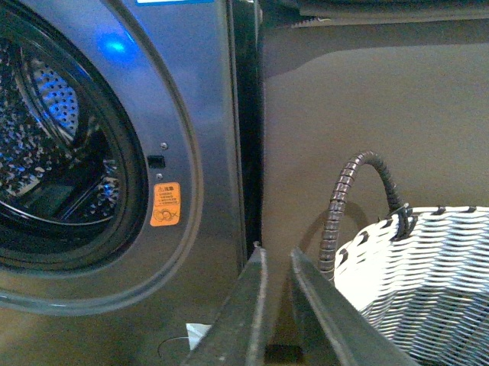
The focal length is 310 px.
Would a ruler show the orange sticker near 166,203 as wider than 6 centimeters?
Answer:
No
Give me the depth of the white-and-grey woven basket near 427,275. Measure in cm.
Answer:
35.1 centimeters
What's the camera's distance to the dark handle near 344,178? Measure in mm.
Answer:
216 millimeters
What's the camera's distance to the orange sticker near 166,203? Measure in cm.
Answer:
35.4 centimeters
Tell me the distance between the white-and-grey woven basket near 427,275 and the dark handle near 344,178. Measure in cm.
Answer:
22.5 centimeters
